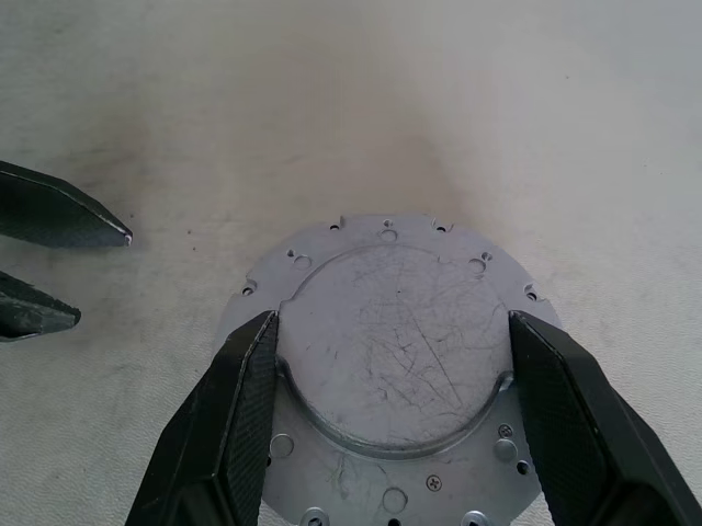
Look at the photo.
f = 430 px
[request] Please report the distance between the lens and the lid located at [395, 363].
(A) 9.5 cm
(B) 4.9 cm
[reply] (A)
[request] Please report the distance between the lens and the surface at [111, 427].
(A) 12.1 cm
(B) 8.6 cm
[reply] (A)
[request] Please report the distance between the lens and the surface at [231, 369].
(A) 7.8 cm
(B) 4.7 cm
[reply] (A)
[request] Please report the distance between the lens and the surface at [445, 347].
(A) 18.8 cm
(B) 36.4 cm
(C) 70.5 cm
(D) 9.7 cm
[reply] (D)
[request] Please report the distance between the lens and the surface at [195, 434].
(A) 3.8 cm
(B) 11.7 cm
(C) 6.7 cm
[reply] (C)
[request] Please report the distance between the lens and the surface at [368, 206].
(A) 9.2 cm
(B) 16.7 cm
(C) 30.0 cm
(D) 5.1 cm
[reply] (B)
